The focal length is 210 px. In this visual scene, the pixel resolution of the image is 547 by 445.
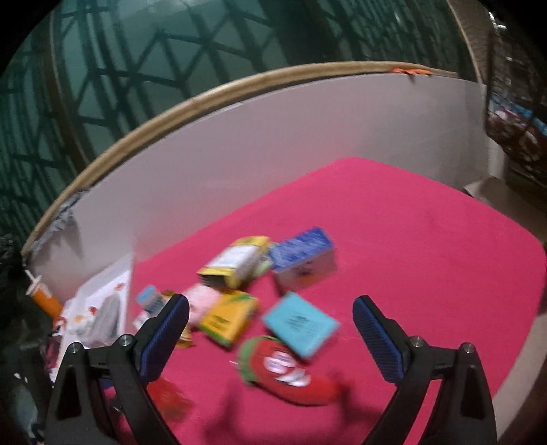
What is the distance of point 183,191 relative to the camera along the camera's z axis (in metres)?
0.463

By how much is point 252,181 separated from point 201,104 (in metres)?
0.236

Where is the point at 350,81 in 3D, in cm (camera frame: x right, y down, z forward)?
(23.7, -45.0, 46.2)

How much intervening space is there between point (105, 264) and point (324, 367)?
59.5 cm

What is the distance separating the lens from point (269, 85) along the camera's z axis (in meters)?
0.448

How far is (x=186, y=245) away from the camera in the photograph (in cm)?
47.7

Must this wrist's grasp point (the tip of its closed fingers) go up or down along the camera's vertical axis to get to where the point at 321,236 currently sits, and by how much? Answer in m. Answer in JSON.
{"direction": "up", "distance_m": 0.035}

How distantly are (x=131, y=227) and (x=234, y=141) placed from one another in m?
0.334

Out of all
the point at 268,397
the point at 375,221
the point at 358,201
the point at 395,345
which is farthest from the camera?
the point at 358,201

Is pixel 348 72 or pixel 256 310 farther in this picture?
pixel 348 72

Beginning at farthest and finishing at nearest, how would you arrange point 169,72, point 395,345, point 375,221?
point 169,72, point 375,221, point 395,345

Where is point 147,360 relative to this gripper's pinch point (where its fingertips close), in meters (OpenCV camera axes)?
(-0.047, 0.011, -0.070)

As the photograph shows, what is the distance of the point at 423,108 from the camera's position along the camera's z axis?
576mm

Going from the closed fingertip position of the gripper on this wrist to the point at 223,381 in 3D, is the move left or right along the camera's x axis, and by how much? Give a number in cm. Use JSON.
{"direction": "left", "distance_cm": 5.5}

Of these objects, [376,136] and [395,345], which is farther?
[376,136]

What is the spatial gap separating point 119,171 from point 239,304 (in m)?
0.417

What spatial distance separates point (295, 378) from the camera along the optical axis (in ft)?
0.495

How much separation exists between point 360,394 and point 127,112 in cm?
84.9

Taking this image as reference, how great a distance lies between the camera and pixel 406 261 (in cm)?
23.4

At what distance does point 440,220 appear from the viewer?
252mm

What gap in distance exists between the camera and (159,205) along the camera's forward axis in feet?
1.498

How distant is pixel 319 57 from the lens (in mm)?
534

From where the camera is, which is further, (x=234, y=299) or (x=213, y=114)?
(x=213, y=114)

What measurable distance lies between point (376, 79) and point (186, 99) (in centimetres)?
62.1

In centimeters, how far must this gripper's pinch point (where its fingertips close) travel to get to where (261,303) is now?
15.6

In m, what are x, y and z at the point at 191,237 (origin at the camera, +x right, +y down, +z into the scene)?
(-0.196, 0.005, 0.502)

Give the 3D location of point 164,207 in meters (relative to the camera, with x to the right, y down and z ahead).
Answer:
(-0.255, -0.067, 0.463)
